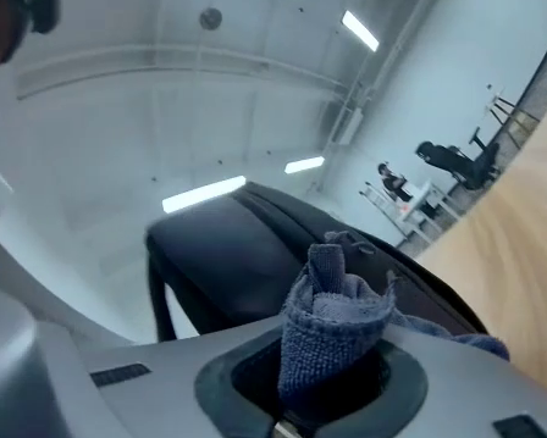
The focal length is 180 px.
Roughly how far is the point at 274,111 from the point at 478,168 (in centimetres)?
313.5

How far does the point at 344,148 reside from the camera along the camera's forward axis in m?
4.53

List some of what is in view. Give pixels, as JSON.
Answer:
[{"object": "folded grey cloth", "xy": [332, 315]}]

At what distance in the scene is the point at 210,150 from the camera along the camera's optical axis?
2.81 metres

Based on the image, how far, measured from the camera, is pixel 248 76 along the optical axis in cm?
220.4

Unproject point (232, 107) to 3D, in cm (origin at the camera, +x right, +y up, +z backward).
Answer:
(-65.9, 162.7, -255.5)

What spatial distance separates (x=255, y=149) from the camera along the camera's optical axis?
3378mm

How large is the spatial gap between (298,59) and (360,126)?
2289 mm

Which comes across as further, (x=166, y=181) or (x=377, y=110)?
(x=377, y=110)

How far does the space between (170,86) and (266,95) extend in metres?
1.53

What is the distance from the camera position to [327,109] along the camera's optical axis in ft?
12.42

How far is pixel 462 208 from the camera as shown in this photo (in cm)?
194.6

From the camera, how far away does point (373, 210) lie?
4.49 m

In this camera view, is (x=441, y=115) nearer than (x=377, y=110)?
Yes

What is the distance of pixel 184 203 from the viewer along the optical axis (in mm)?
2349

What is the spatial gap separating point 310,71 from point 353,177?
2.90m

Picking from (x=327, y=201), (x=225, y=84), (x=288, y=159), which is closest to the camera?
(x=225, y=84)

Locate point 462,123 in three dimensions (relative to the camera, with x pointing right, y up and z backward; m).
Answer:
(3.515, 1.934, -2.167)
